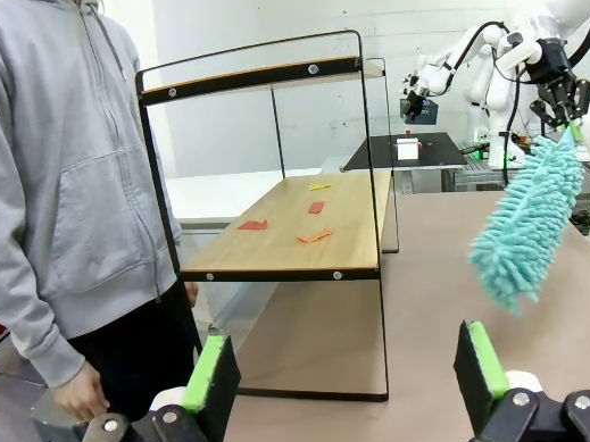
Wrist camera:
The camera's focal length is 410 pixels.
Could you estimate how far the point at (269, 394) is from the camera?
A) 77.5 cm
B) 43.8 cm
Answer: B)
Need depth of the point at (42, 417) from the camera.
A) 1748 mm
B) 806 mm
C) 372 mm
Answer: B)
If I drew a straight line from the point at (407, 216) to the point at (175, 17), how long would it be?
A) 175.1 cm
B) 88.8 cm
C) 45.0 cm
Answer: A)
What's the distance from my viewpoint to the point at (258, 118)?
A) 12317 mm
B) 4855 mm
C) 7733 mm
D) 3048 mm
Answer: D)
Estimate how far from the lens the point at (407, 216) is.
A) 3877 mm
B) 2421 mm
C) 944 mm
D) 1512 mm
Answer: C)
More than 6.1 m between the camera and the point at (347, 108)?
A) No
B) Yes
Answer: A)
